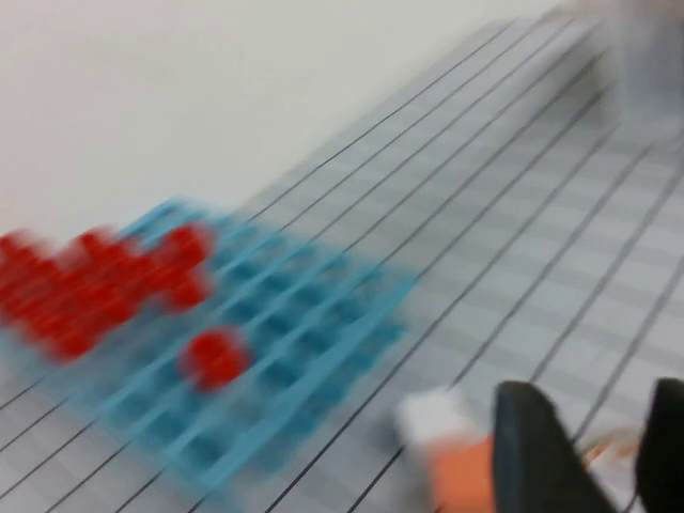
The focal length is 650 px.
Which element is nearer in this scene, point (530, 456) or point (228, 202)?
point (530, 456)

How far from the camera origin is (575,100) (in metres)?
0.74

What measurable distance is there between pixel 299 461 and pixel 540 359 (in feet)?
0.56

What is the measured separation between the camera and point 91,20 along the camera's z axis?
491 millimetres

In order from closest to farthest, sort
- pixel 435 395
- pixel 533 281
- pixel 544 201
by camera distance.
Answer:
pixel 435 395 → pixel 533 281 → pixel 544 201

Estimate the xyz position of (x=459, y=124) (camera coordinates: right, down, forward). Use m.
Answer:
(0.132, -0.159, 0.750)

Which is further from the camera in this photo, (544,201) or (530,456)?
(544,201)

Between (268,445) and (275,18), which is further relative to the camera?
(275,18)

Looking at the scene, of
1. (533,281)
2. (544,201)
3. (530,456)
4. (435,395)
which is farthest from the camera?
(544,201)

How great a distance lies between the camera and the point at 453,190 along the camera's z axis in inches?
24.57

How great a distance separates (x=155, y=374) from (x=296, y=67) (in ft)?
1.25

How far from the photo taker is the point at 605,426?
0.38 m

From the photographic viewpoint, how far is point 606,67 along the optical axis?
81.3cm

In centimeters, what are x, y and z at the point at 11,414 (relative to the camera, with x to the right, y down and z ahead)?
(-24.7, 11.3, 48.7)

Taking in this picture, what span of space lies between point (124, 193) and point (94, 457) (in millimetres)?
219

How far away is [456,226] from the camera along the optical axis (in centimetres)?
57.2

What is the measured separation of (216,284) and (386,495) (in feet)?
0.63

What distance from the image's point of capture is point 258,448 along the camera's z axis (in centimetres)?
35.7

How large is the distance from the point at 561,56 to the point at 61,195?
2.197 feet

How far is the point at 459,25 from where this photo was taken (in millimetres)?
901

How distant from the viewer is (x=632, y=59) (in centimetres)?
65.4

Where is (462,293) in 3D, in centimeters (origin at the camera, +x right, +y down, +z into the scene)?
(9.0, 2.4, 49.7)

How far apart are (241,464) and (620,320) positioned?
26.6cm
